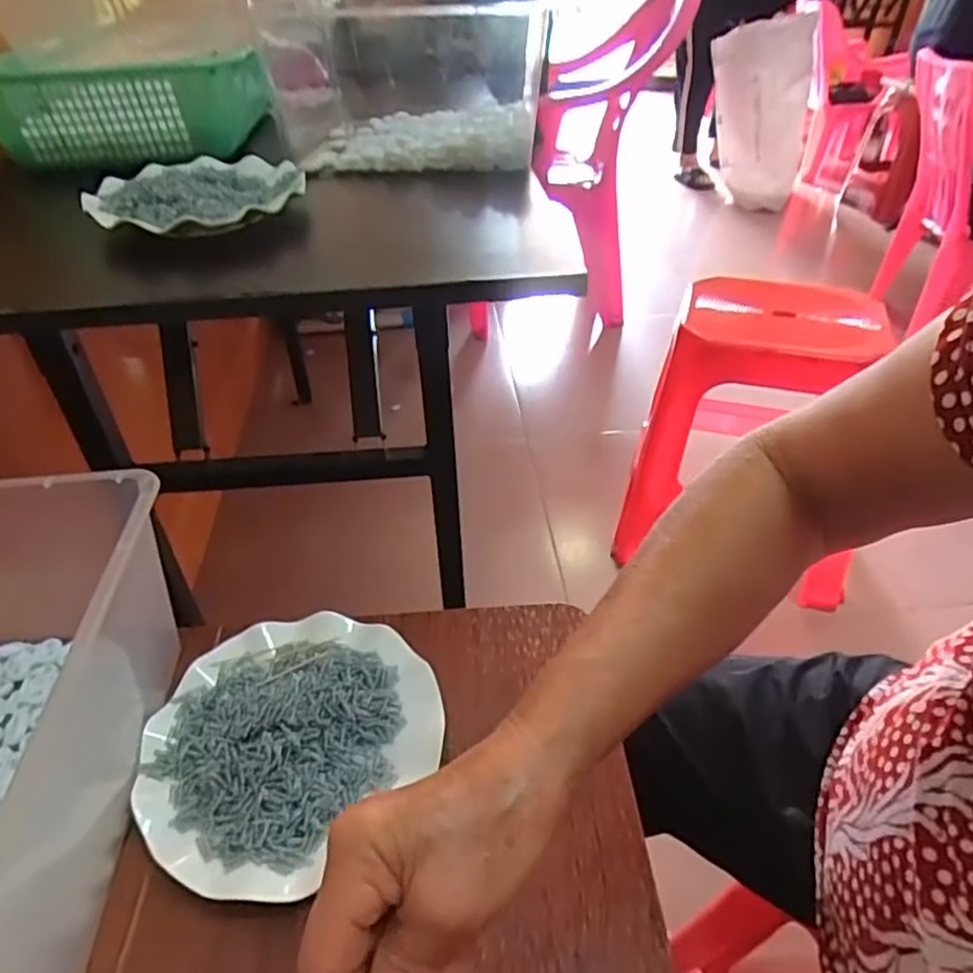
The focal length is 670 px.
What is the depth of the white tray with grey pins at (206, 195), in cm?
60.6
